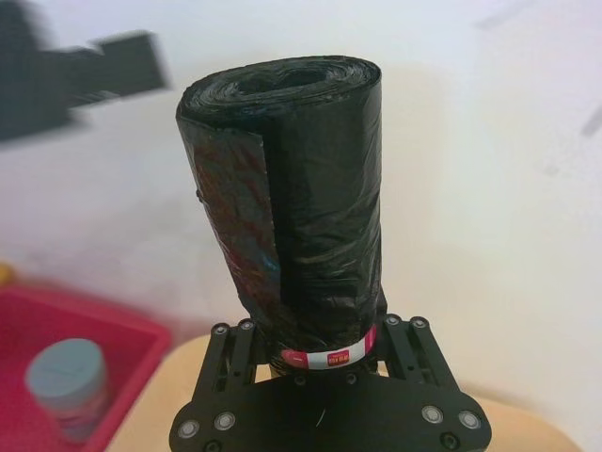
Input: Point (16, 375) — depth? Round it.
Output: approx. 14 inches
Input: In this photo, does point (537, 226) lie less than 7 inches from the point the shot was taken from? Write 1 for yes and 0 for no.
Output: 0
Input: Say whether the red-and-white label at (329, 358) is located less than 10 inches from the camera that shot this. Write 1 for yes and 0 for no.
Output: 1
Input: Determine the distance from the red-and-white label at (329, 358) to point (270, 203). Round it.
Output: approx. 3 inches
Input: Distance between point (156, 285) and point (537, 226) please
Round it.
Output: approx. 13 inches
